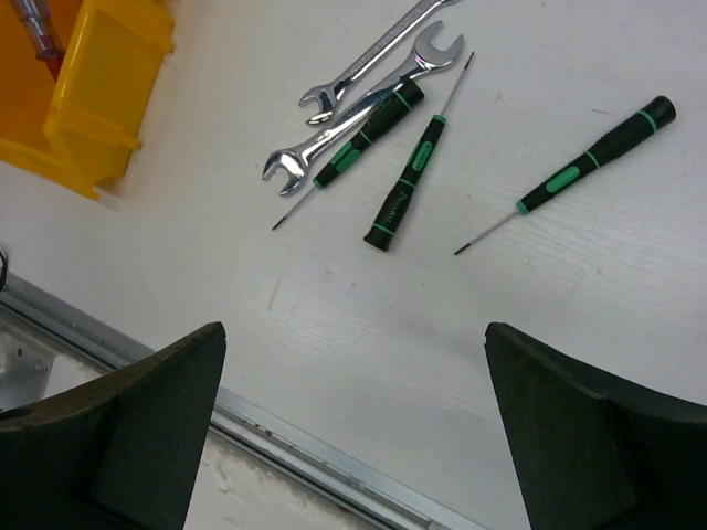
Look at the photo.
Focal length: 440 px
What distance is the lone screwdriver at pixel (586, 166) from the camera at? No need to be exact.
26 cm
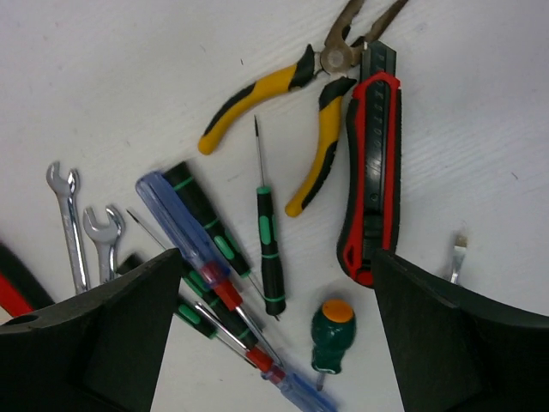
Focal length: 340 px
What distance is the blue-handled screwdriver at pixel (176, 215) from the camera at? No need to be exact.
24 cm
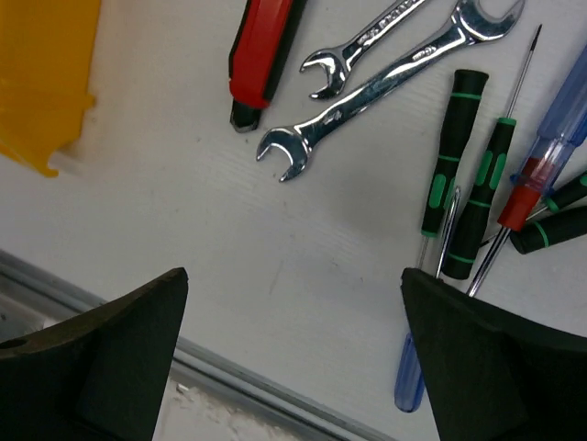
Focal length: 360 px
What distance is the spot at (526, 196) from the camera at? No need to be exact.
20 cm
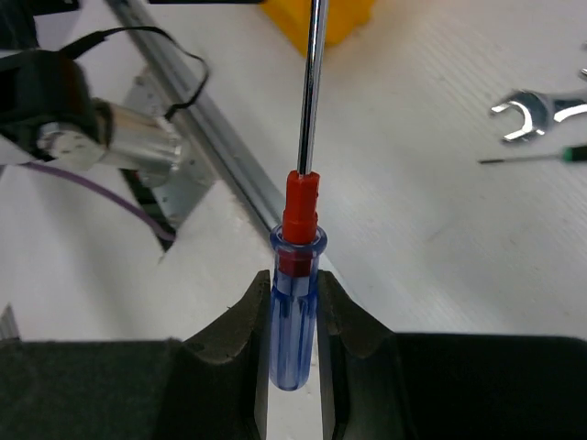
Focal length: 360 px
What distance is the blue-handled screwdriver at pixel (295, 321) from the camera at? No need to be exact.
14 cm
